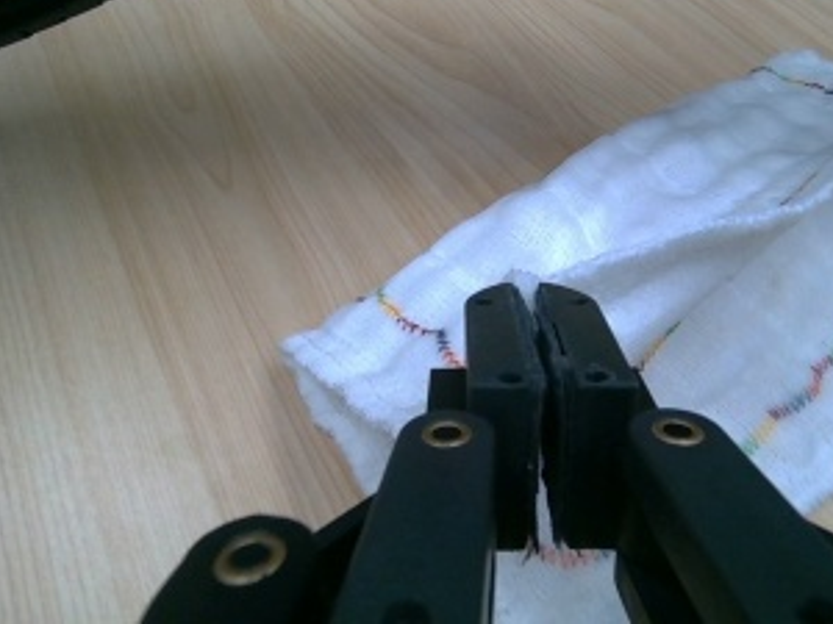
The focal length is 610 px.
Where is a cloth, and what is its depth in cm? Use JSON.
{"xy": [787, 267], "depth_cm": 23.1}
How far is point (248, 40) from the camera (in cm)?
28.1
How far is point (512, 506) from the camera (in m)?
0.076
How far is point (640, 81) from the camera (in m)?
0.300
